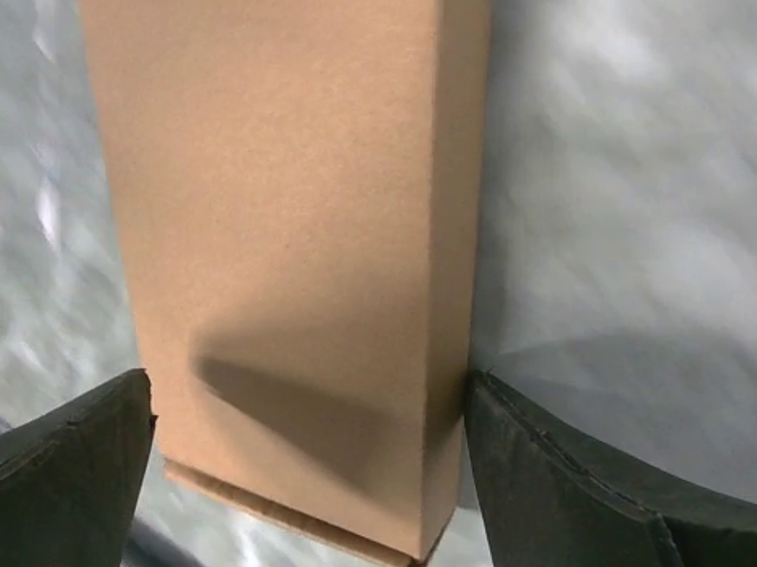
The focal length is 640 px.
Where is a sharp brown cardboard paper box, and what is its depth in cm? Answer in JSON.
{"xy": [290, 76], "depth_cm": 11.2}
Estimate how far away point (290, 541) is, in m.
0.209
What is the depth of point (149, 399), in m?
0.148
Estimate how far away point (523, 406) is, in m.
0.119
